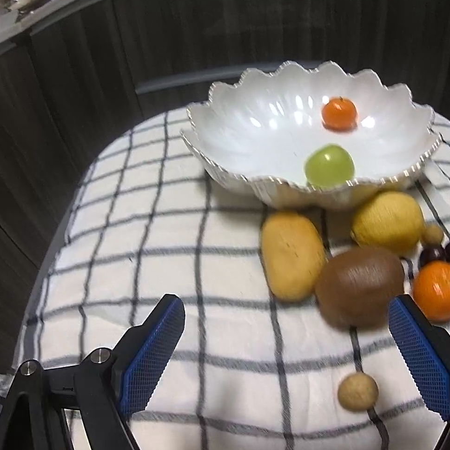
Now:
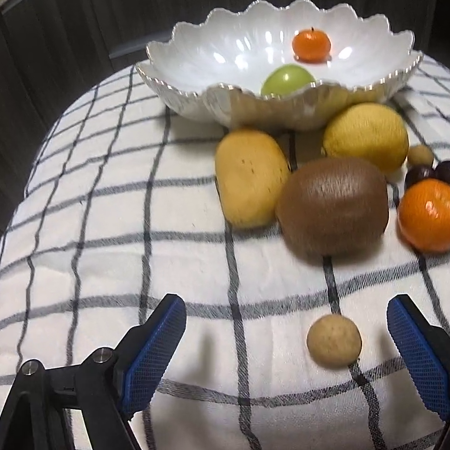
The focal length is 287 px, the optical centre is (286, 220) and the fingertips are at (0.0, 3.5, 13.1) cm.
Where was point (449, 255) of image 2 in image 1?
out of view
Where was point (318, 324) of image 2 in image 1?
[347, 380]
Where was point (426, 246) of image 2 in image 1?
[432, 317]
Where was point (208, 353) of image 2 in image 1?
[258, 399]
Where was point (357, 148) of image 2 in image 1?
[382, 237]
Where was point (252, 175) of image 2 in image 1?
[295, 258]
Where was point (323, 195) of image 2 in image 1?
[356, 284]
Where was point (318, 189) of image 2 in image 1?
[351, 279]
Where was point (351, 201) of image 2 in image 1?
[377, 289]
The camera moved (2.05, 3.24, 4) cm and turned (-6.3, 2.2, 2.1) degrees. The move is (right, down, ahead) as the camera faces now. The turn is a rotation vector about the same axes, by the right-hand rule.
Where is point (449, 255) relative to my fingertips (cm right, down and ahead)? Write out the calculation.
In image 1: out of view, so can't triangulate
Depth by eye ≈ 16.7 cm
Right of the camera ≈ 10.8 cm
Down from the camera ≈ 2.4 cm
Offset = (right, down, depth) - fingertips = (10.8, 2.4, 16.7) - (0.0, 3.5, 13.1) = (10.8, -1.1, 3.6) cm
Between the fingers? no
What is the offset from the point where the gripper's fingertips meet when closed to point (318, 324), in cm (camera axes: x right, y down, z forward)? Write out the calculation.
In image 1: (347, 380)
Lens distortion: too large to triangulate
Depth by eye ≈ 13.1 cm
Right of the camera ≈ 1.5 cm
Down from the camera ≈ 5.0 cm
Offset = (right, down, depth) - fingertips = (1.5, 5.0, 13.1) - (0.0, 3.5, 13.1) = (1.5, 1.5, 0.0) cm
Between the fingers? maybe
